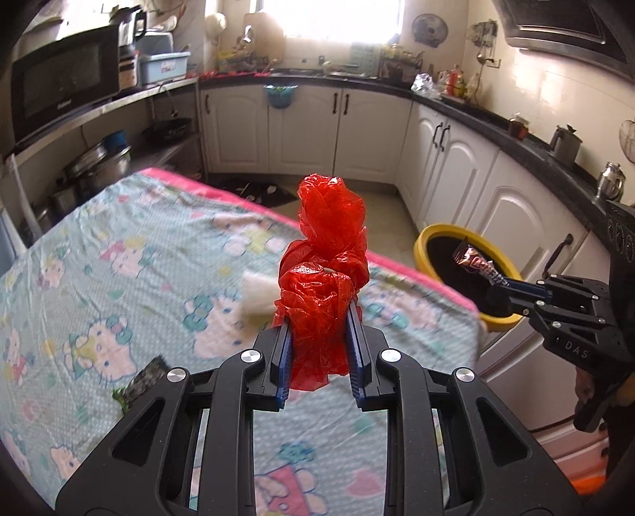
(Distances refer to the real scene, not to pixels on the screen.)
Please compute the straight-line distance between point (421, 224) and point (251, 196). About 986 mm.
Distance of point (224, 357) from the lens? About 209 mm.
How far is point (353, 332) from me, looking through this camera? About 91 mm.
